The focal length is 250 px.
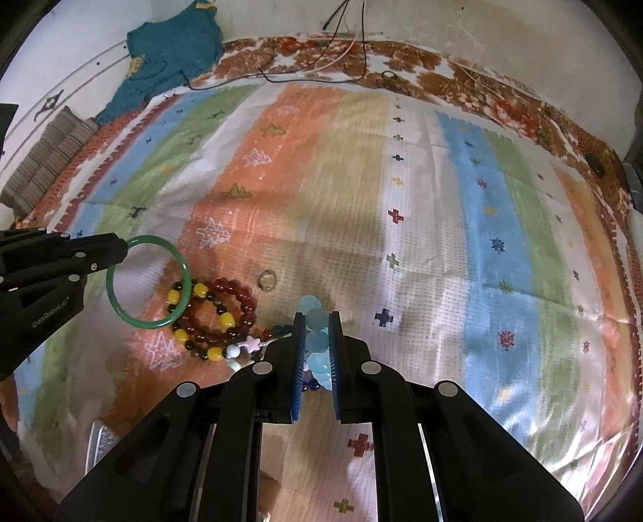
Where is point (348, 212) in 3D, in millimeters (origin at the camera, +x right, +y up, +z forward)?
(30, 54, 260)

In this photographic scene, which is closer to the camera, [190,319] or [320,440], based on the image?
[320,440]

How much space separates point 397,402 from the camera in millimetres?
59

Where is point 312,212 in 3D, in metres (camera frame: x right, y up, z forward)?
(-0.009, 0.054, 0.260)

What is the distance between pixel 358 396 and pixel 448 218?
0.254 meters

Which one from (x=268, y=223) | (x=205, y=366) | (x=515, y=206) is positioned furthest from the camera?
(x=515, y=206)

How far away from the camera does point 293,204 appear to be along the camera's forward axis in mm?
266

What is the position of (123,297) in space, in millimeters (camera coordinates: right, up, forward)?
(-211, -37, 200)

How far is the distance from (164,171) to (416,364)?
1.323 feet

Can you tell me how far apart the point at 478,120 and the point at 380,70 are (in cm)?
27.7

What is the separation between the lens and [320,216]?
25.7 centimetres

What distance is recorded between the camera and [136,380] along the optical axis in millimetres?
164

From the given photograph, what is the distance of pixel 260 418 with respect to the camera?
6.1 centimetres

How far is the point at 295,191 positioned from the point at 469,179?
9.89 inches

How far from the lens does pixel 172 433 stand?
4.3cm

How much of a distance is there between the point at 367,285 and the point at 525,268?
214mm

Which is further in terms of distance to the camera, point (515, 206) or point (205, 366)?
point (515, 206)

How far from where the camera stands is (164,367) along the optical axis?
0.585 ft

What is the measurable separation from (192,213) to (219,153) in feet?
0.377

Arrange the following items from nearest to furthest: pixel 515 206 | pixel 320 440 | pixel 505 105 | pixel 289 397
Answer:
1. pixel 289 397
2. pixel 320 440
3. pixel 515 206
4. pixel 505 105

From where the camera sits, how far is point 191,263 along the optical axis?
0.231m

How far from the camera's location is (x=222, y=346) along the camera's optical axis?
0.190 meters
